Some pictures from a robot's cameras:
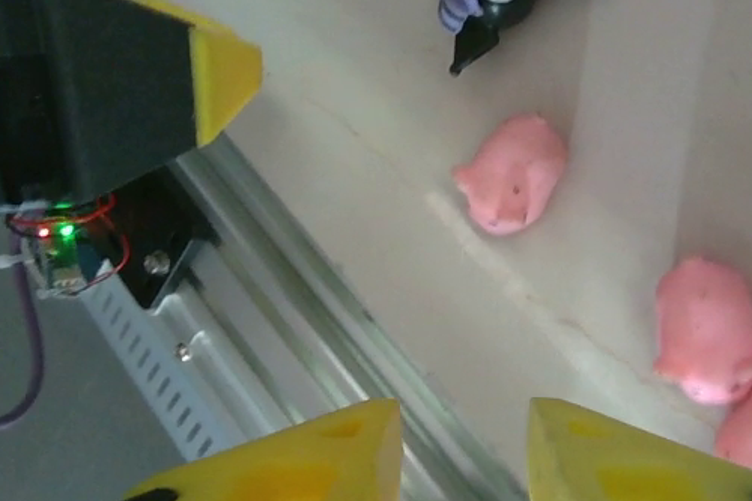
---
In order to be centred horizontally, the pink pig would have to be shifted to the left.
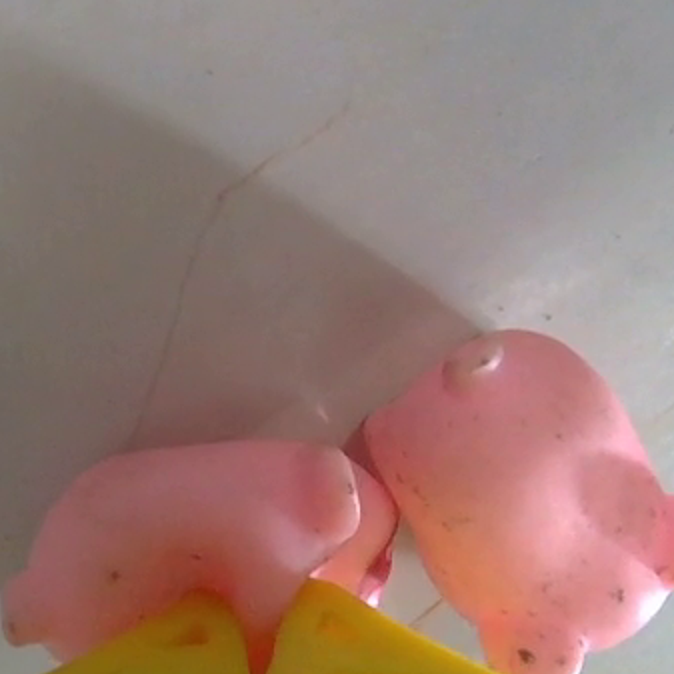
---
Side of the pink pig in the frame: right.
